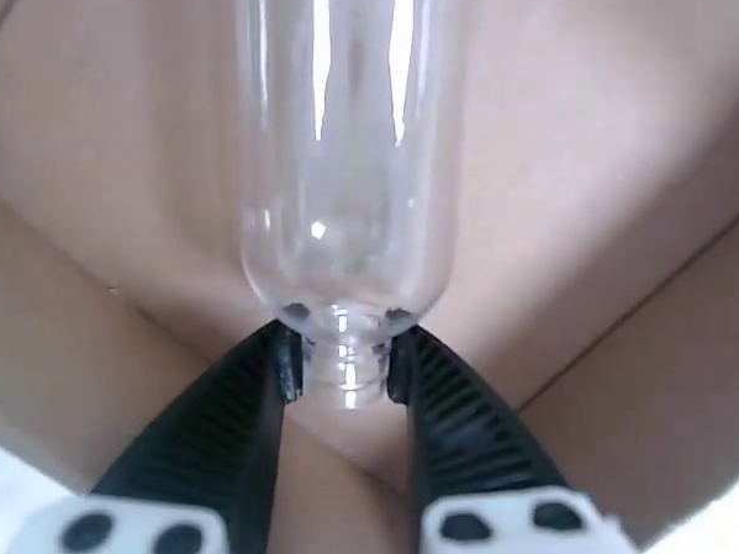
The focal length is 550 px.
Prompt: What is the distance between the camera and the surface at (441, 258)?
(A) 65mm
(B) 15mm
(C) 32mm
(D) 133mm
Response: D

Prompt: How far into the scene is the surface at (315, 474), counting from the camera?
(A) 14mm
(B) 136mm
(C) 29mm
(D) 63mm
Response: B

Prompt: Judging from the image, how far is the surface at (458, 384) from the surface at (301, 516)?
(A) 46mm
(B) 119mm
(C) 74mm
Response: A

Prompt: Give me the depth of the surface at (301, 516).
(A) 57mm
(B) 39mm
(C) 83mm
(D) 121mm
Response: D

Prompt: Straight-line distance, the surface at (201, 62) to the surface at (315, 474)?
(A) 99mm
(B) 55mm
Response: A

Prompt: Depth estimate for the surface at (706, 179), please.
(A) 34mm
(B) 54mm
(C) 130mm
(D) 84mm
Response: C

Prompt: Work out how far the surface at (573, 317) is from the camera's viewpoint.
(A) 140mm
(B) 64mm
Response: A

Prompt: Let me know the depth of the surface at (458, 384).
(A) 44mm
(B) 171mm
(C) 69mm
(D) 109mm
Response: D

